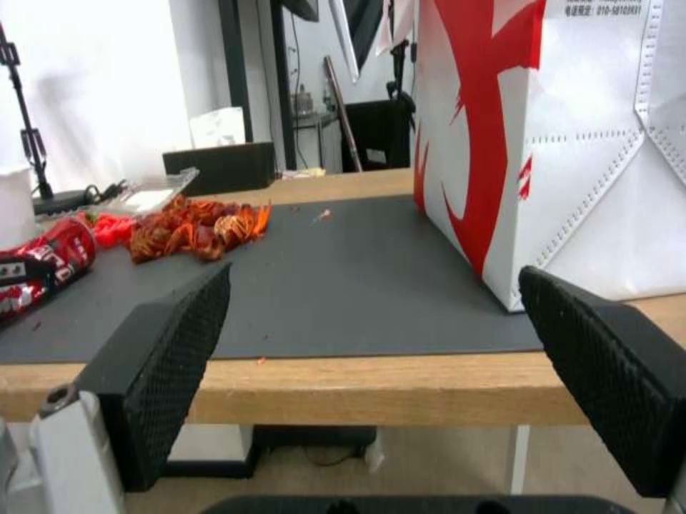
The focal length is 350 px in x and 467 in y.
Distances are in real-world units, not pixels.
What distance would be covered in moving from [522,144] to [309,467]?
1.134 metres

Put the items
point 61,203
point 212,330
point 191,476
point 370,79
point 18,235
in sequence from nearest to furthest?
1. point 212,330
2. point 18,235
3. point 61,203
4. point 191,476
5. point 370,79

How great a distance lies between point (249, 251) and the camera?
0.432 metres

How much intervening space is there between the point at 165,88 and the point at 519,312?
0.839 metres

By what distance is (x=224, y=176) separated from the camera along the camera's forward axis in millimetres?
784

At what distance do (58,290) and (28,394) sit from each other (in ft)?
0.567

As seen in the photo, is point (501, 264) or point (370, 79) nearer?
point (501, 264)

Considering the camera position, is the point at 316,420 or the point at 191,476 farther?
the point at 191,476

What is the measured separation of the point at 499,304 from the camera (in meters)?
0.265

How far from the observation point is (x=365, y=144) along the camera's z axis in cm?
275.3

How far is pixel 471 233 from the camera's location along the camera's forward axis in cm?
29.9

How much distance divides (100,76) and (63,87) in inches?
4.30

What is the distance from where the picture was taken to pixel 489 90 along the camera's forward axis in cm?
25.0

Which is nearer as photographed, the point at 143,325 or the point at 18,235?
the point at 143,325

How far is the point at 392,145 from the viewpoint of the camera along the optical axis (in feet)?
7.984

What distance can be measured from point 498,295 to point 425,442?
3.498ft

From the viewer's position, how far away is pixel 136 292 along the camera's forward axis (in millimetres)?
365

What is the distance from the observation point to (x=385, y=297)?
29.5 centimetres

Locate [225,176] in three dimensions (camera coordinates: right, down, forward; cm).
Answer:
(-27.0, -13.5, 78.4)

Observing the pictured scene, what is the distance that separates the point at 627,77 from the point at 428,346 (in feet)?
0.601

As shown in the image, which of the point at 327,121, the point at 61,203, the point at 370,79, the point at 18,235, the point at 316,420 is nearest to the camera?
the point at 316,420

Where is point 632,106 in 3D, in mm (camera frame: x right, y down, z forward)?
(190, -74, 227)

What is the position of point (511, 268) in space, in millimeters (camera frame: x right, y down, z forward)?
(118, 7, 243)
